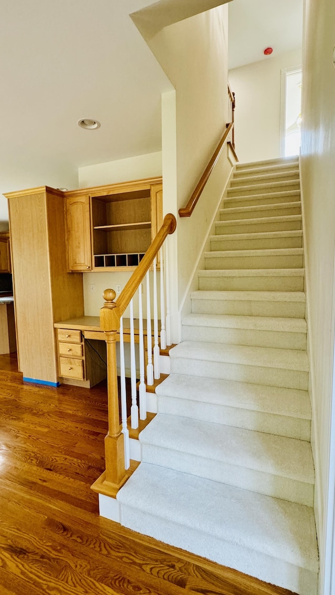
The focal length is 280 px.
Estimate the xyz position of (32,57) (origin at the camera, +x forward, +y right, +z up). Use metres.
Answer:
(1.71, -0.82, 1.45)

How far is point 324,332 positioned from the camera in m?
1.15

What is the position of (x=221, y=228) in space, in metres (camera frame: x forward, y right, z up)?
(3.30, 0.63, 0.80)

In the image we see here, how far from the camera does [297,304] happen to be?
2127mm

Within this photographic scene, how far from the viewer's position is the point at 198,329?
2260 mm

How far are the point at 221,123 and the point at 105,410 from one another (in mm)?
3784

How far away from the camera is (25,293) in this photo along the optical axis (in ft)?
11.1

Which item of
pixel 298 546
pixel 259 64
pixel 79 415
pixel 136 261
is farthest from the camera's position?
pixel 259 64

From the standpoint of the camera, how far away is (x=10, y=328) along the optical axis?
519cm

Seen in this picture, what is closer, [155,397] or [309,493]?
[309,493]

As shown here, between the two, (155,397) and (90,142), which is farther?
(90,142)

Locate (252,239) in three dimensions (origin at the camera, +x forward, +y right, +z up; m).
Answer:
(2.90, 0.87, 0.59)

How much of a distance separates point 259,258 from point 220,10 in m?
3.27

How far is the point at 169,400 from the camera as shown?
6.06 feet

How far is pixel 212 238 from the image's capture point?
3.10 metres

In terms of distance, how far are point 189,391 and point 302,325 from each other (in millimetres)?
898

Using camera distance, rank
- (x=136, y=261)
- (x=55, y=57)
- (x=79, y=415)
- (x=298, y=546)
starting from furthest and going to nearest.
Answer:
(x=136, y=261)
(x=79, y=415)
(x=55, y=57)
(x=298, y=546)

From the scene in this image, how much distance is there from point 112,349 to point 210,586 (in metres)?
1.10

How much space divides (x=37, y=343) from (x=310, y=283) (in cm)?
301

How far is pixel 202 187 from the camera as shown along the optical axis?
8.19 ft

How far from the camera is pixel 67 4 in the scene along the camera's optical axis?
1.39 meters

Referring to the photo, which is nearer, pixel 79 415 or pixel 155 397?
pixel 155 397

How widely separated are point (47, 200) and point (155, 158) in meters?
1.30
